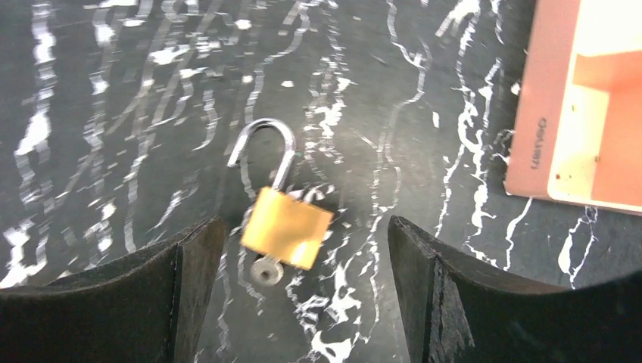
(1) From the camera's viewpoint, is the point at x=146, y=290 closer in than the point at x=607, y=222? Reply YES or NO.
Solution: YES
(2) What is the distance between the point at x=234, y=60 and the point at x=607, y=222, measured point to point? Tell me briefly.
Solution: approx 281 millimeters
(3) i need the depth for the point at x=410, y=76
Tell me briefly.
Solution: Roughly 220 millimeters.
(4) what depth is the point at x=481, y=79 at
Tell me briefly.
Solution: 222 millimeters.
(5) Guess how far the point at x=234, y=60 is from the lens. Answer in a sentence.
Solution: It's roughly 216 millimeters from the lens.
